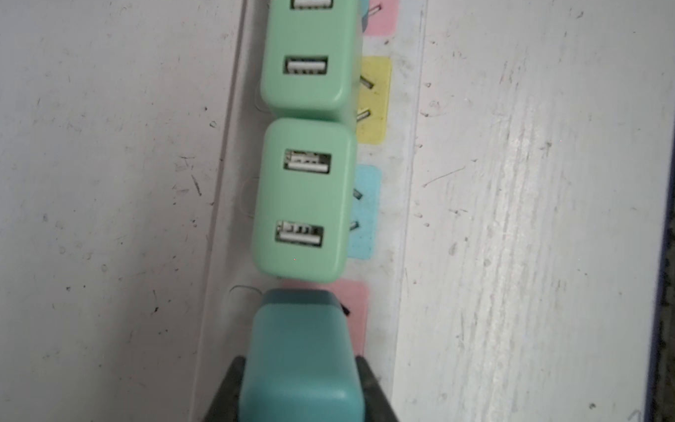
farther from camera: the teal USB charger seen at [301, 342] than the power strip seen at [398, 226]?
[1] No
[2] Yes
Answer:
1
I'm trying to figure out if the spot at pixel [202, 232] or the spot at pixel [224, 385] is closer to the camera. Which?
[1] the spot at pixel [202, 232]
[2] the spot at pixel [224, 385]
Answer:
2
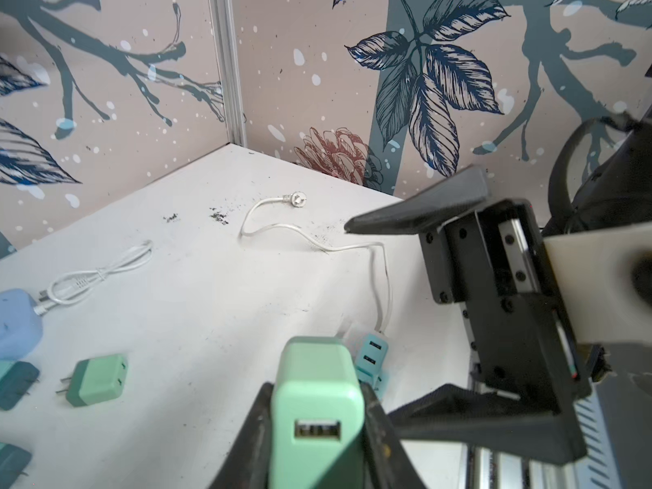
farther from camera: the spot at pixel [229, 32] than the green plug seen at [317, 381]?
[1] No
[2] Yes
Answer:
2
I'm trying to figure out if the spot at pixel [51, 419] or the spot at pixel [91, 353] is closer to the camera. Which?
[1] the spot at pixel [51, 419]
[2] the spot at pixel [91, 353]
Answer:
1
